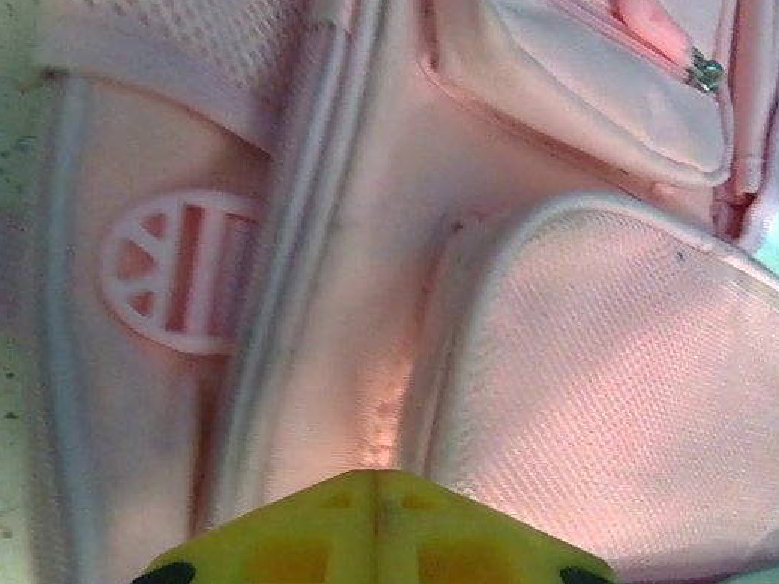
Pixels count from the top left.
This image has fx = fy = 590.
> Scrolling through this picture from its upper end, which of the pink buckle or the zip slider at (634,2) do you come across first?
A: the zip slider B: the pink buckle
A
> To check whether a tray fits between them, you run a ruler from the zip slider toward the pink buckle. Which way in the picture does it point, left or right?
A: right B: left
B
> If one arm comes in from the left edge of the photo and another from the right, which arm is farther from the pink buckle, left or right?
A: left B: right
B
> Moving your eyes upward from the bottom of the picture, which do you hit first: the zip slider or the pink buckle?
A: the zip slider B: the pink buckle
B
